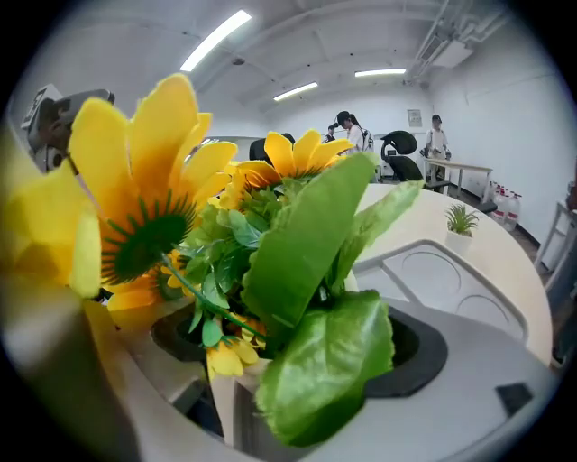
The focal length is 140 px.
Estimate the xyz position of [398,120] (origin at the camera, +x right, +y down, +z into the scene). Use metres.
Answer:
(3.486, -3.524, 2.987)

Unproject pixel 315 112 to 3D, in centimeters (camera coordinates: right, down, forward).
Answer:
(88.2, -414.9, 391.5)

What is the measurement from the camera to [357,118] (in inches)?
138.66

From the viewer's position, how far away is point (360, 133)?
149.9 cm

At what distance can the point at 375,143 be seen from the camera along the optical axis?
371.2cm

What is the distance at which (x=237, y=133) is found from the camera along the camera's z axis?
3611 mm

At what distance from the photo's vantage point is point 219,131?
10.090 feet

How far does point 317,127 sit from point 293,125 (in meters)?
0.936

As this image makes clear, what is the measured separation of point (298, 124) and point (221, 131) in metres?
2.805

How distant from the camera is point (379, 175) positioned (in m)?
4.124

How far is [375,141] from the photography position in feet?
12.045

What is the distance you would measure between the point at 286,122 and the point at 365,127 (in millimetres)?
2883

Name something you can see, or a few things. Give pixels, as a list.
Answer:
- tray [455,281]

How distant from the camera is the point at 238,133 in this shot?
364.3 centimetres
